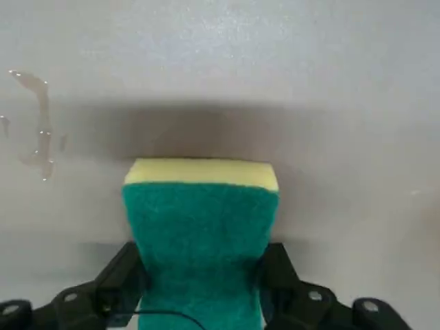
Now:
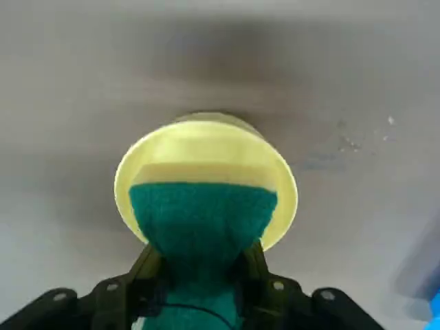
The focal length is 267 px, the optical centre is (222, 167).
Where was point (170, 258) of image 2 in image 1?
moved
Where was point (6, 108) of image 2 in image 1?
[345, 193]
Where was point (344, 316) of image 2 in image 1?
on the gripper
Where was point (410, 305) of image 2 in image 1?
out of view
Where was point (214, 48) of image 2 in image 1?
out of view
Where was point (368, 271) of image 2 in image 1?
out of view
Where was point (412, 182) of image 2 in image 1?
out of view
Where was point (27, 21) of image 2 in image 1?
[426, 97]
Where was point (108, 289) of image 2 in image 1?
on the gripper
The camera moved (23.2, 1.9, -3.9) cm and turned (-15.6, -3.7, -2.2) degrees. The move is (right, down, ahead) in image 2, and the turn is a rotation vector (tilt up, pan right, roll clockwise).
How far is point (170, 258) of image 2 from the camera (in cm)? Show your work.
Same point in image 1: it moved, so can't triangulate
Estimated depth: about 12.1 cm
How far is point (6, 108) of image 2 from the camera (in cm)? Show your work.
Same point in image 1: (345, 193)
Lens distortion: small
Corrected for the turn = (345, 193) rotated by (15.6, 3.7, 2.2) degrees = (368, 125)
Shift in x = 368 - 6 = 362 px
Pixels from centre = 368 - 222 = 146 px
Depth = (focal length * move right - pixels from centre * move ahead) / shift = (267 * 23.2 - 146 * (-3.9)) / 362 = (6194.4 - (-569.4)) / 362 = 6763.8 / 362 = 18.7 cm
